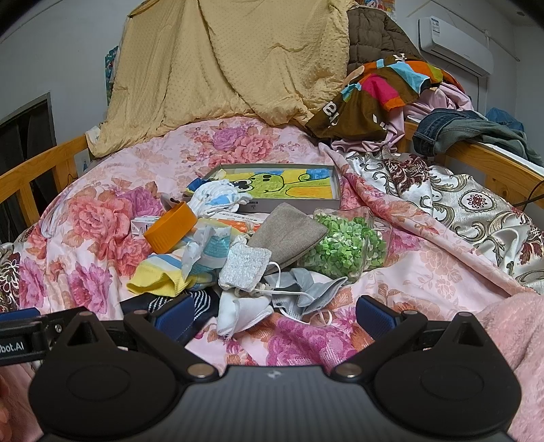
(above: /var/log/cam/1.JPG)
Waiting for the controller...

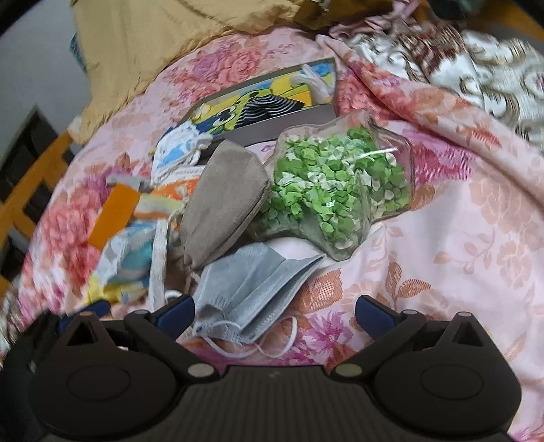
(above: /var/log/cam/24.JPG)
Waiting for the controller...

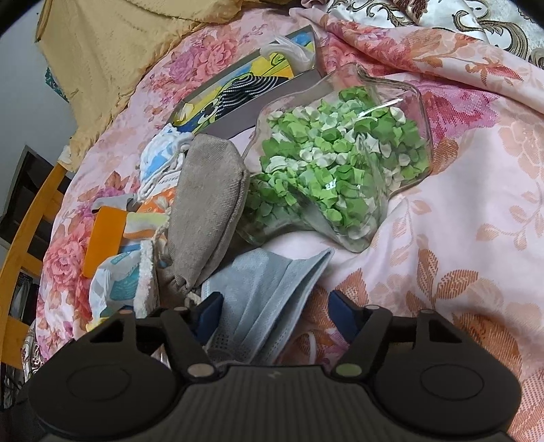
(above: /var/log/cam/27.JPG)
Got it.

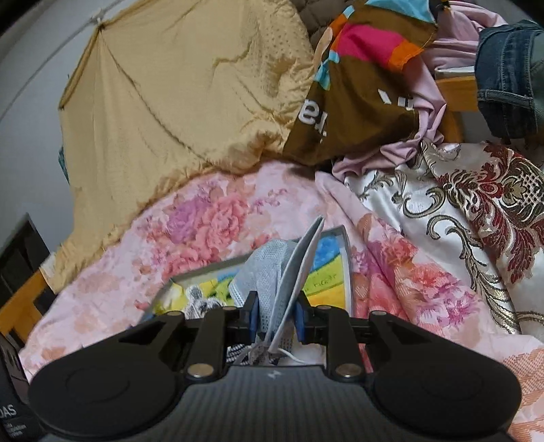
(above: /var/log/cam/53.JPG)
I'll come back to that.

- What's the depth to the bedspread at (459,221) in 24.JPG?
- about 158 millimeters
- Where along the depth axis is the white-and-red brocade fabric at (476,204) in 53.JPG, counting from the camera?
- about 182 millimeters
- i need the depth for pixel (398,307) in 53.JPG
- about 218 millimeters
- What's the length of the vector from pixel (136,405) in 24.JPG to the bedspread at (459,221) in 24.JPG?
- about 215 millimeters
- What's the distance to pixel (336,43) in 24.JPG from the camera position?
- about 432 millimeters
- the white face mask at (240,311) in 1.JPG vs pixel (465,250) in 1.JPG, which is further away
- pixel (465,250) in 1.JPG
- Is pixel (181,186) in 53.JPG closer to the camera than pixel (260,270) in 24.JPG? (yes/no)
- no
